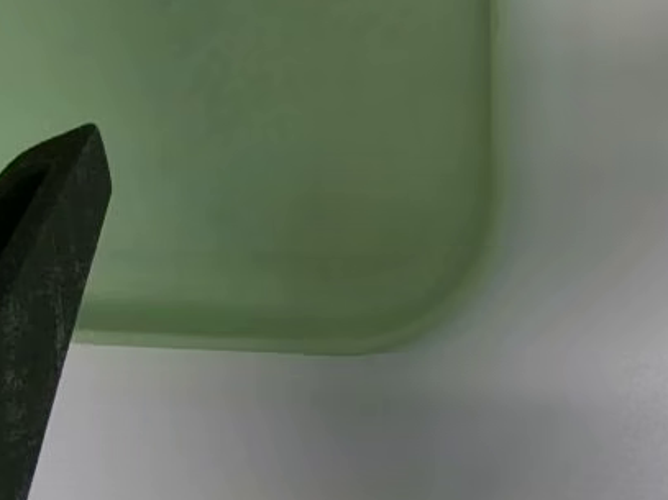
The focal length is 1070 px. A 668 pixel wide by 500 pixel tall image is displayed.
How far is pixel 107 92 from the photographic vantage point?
0.774 ft

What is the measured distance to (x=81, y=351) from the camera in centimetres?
25.0

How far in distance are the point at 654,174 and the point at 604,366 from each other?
0.132 ft

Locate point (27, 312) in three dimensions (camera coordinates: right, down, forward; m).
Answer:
(-0.027, 0.006, 0.099)

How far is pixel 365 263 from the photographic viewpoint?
0.225 m

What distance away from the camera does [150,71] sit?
232 mm

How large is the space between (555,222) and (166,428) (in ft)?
0.328

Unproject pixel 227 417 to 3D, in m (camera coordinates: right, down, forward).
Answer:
(-0.023, 0.037, 0.241)

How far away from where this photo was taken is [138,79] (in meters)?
0.233

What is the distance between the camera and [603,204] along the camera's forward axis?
0.210 meters

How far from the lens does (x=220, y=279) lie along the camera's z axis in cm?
23.4

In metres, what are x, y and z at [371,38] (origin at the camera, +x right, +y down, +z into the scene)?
(0.008, -0.044, 0.217)

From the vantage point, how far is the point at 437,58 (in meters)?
0.214

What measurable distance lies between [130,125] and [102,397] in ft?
0.207

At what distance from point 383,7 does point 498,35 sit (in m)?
0.024

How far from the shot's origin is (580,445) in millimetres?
218
